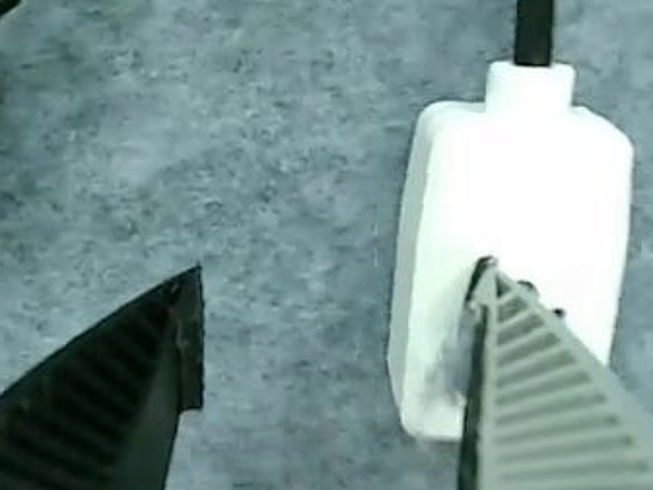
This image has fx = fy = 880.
The distance between the camera and the white socket block @ (515, 195) comes out to 12.0 cm.
From the viewpoint of this photo, the spot at pixel (383, 72) is 13.1 cm away.
The distance from the camera to the spot at pixel (280, 135) minus the distance to the spot at pixel (109, 335) comes out to 2.4 cm.
Depth comparison of the spot at pixel (337, 360) and the spot at pixel (354, 57): the farther is the spot at pixel (337, 360).
The photo places the spot at pixel (243, 168) at a depth of 13.7 cm.
The white socket block @ (515, 195) and the spot at pixel (109, 335) sit about 5.7 cm from each other.
The camera sees the spot at pixel (346, 222) at a depth of 14.1 cm.
